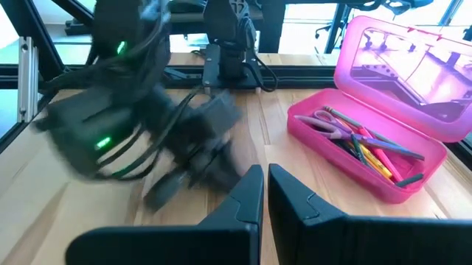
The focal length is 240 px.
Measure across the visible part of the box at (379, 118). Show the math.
True span ≈ 21.8 cm
Opposite edges: (343, 170), (439, 34)
Span in pixels = √((439 − 343)² + (170 − 34)²) = 166 px
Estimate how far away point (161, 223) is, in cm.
28.9
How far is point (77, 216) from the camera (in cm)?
29.0
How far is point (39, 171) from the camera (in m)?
0.339
